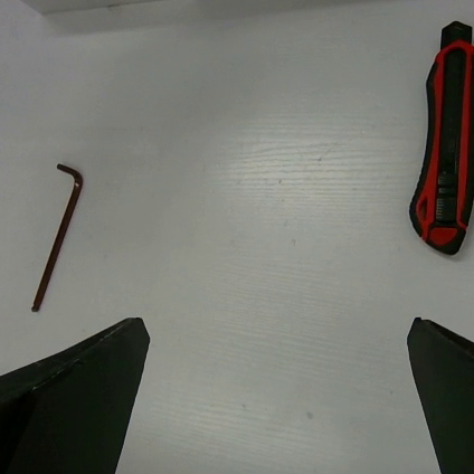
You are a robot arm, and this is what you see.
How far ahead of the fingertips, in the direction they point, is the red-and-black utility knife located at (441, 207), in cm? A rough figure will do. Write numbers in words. Fourteen centimetres
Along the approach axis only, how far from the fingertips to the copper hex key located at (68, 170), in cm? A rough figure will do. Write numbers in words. Twenty-seven centimetres
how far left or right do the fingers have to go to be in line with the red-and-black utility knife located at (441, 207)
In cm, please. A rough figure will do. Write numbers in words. Right eleven centimetres
